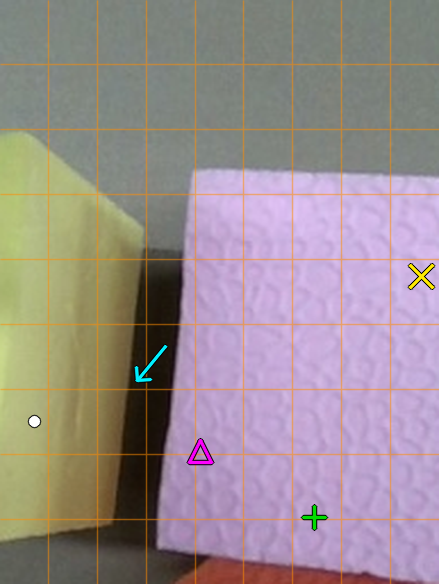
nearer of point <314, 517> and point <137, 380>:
point <314, 517>
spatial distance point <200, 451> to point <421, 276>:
42 millimeters
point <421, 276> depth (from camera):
132 millimeters
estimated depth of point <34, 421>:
140 millimeters
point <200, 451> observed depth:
134 millimeters
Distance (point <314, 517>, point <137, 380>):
81 millimeters
